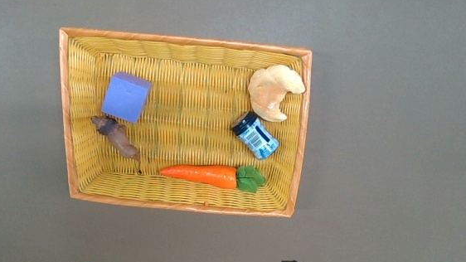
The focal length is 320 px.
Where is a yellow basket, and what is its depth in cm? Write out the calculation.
Position in the image: (199, 77)
Edges: (63, 113), (305, 133)
Span in pixels = √((305 - 63)² + (133 - 113)²) = 243 px
Real span ≈ 39.3 cm
Depth = focal length · real span / span in pixels = 320 · 39.3 / 243 = 51.8 cm
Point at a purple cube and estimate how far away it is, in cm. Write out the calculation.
Position in the image: (127, 94)
Edges: (118, 117), (133, 75)
Span in pixels = √((133 - 118)² + (117 - 75)²) = 45 px
Real span ≈ 7.3 cm
Depth = focal length · real span / span in pixels = 320 · 7.3 / 45 = 51.9 cm
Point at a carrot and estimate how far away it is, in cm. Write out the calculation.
Position in the image: (220, 177)
Edges: (160, 172), (236, 178)
Span in pixels = √((236 - 160)² + (178 - 172)²) = 76 px
Real span ≈ 14.0 cm
Depth = focal length · real span / span in pixels = 320 · 14.0 / 76 = 58.9 cm
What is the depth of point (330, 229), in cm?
63.0
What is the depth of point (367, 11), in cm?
53.5
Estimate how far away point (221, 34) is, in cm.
54.8
